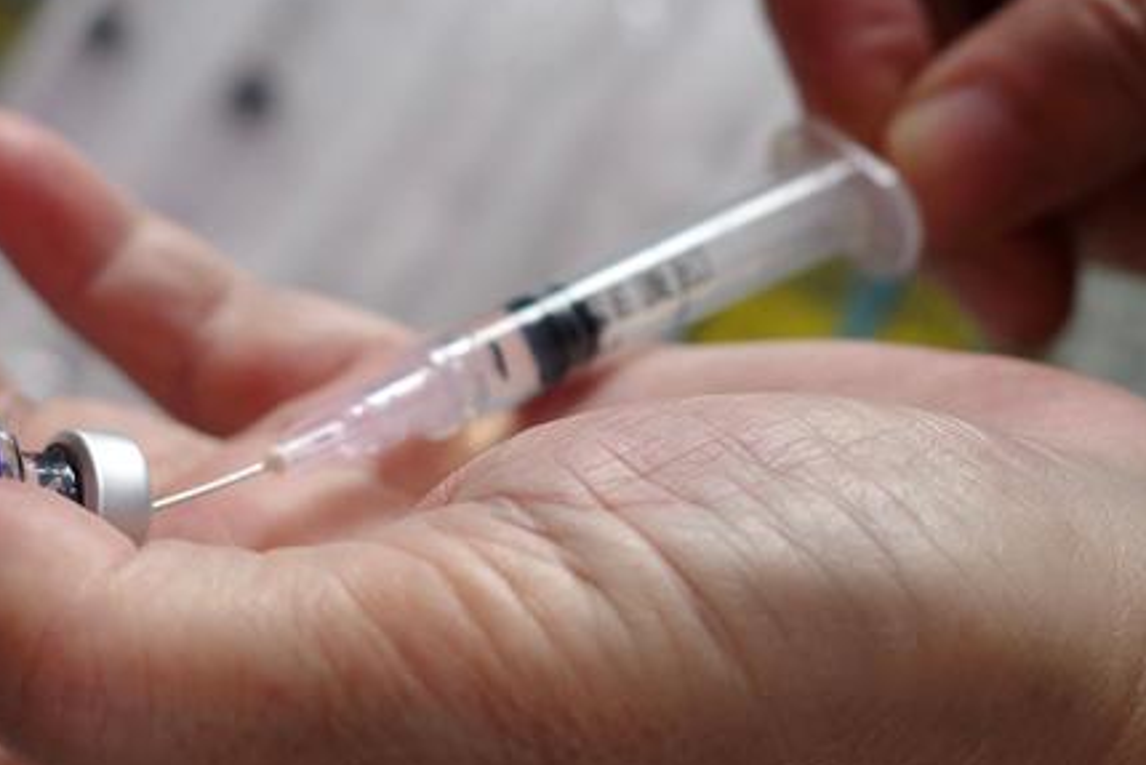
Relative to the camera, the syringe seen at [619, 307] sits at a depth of 29 cm.
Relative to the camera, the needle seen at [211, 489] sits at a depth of 26 cm.
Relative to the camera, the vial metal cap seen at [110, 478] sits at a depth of 23 cm.
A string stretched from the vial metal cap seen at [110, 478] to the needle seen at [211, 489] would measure 3 cm.
